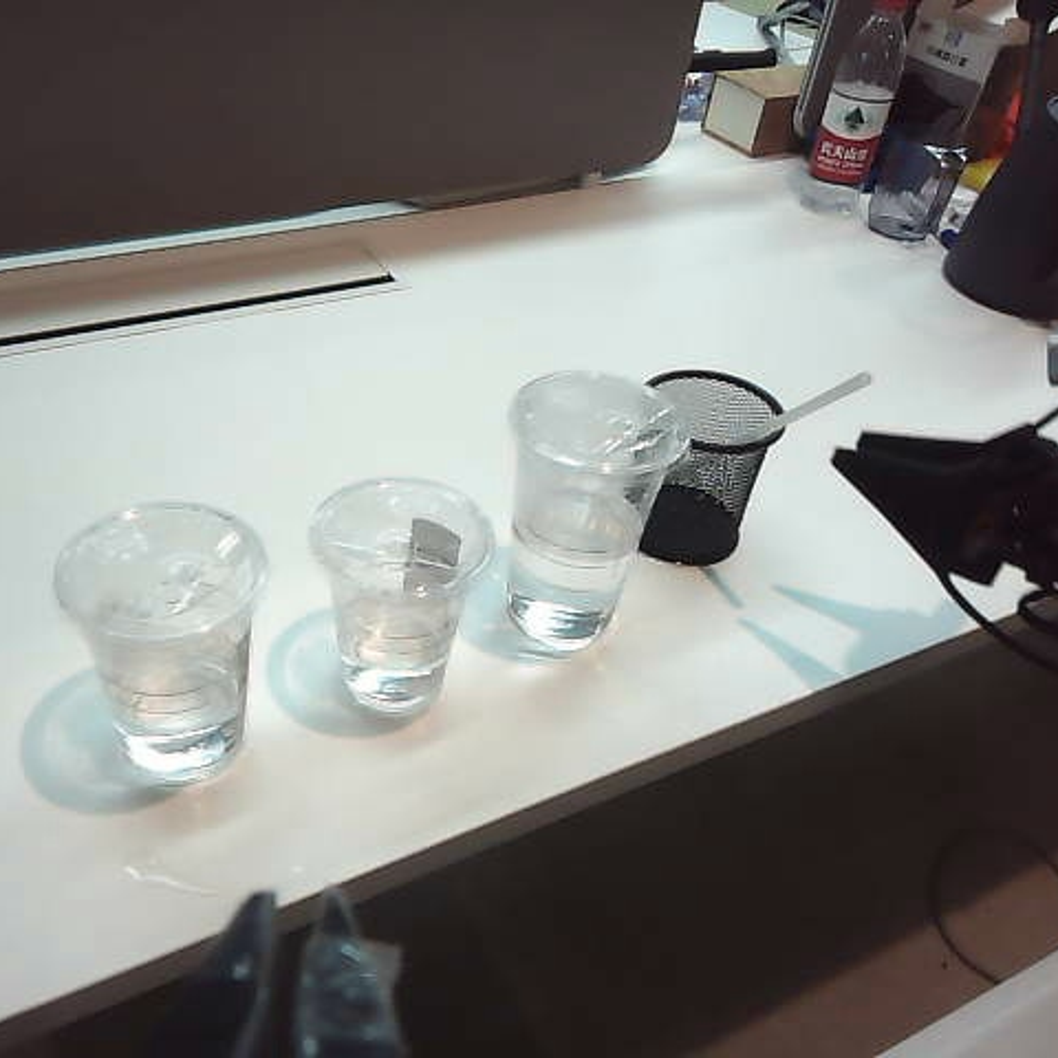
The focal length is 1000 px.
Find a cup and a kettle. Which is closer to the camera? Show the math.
Cup: pixel (159, 583), depth ≈ 45.6 cm
Kettle: pixel (1017, 254), depth ≈ 94.8 cm
Compare the depths: 45.6 < 94.8
Closer: cup
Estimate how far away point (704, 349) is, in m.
0.898
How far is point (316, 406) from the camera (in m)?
0.797
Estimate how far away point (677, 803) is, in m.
1.407
